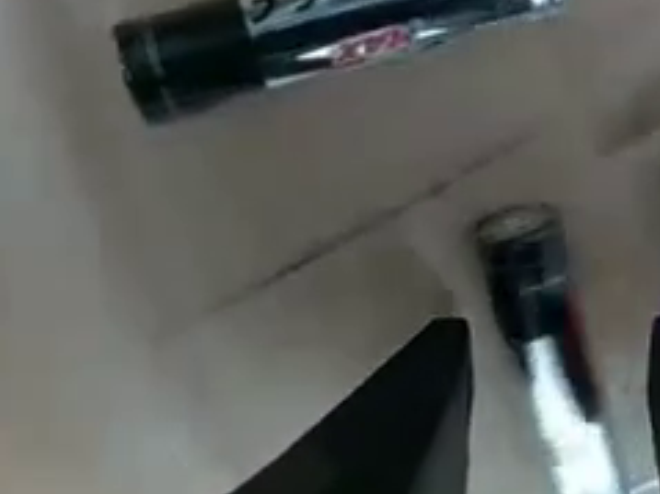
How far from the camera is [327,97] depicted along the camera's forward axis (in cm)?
10.9

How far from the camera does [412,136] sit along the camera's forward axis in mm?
113

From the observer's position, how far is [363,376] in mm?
122

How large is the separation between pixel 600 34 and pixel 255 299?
2.19 inches

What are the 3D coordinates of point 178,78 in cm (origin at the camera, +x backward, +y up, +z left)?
(-10.0, 1.8, 1.6)

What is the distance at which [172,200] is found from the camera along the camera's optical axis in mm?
112

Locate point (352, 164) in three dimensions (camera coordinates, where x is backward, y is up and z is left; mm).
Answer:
(-113, 10, -3)

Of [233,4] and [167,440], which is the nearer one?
[233,4]

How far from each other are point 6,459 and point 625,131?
0.089 metres

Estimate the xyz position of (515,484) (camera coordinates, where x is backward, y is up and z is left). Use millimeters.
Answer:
(-130, -35, -27)

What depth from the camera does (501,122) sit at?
113 mm

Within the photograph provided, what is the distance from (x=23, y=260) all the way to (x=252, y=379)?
3.1 centimetres

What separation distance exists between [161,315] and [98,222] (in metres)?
0.015

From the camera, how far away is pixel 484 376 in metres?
0.123

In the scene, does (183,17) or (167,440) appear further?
(167,440)

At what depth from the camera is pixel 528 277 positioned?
11.4 cm

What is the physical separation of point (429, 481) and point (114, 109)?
56mm

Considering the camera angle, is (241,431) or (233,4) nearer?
(233,4)

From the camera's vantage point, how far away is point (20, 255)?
110mm

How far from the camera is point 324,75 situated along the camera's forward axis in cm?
10.4
